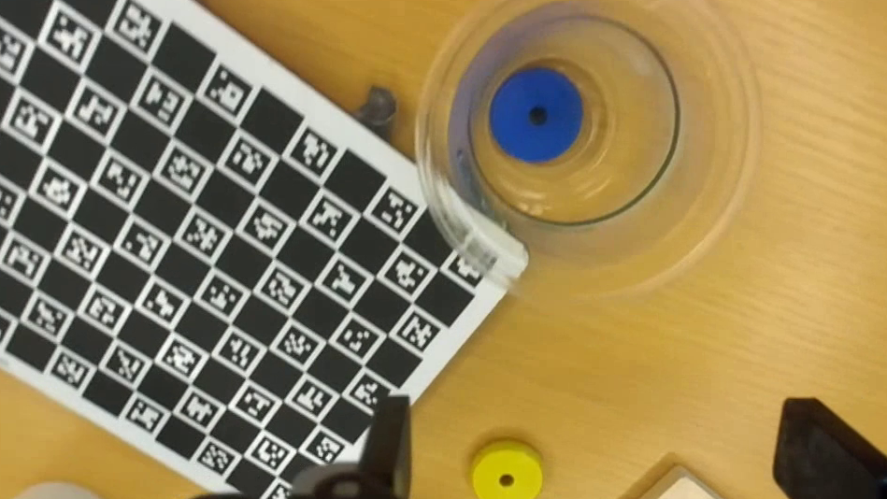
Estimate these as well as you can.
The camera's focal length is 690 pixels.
For the round yellow block at (507, 470) to reach the round blue block at (536, 110), which vertical direction in the image does it need to move?
Up.

Is the round blue block at (536, 110) more than 9 cm wide from edge to edge? Return a boolean.
False

